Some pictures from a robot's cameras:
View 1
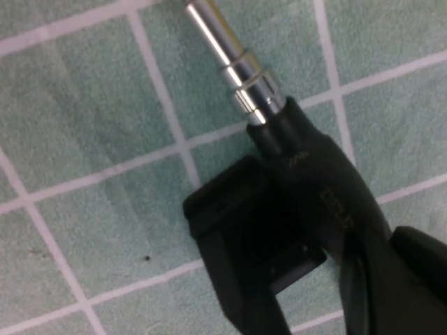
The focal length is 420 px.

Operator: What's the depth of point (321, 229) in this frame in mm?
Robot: approximately 111mm
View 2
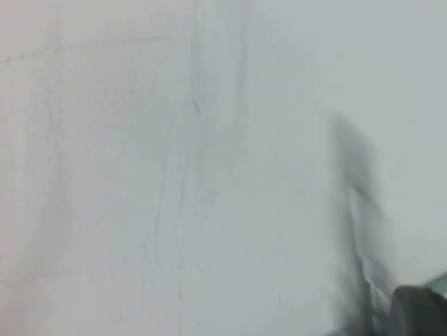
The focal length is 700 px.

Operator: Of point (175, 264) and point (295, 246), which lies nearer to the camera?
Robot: point (175, 264)
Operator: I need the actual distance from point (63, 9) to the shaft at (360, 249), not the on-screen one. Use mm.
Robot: approximately 187mm
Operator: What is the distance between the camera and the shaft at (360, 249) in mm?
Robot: approximately 319mm
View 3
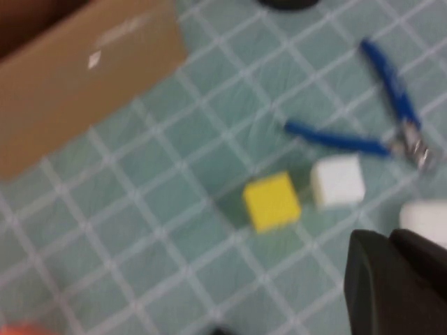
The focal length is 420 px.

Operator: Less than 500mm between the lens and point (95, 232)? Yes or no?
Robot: yes
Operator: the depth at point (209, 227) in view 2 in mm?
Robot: approximately 249mm
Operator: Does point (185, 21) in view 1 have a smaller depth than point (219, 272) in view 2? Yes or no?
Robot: yes
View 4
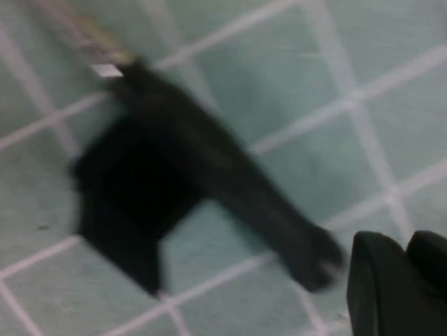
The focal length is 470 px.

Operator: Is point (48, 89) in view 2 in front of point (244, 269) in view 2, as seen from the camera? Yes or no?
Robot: yes
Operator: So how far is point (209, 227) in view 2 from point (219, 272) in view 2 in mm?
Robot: approximately 23mm
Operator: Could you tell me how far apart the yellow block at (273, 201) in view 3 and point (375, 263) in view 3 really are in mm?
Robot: approximately 222mm
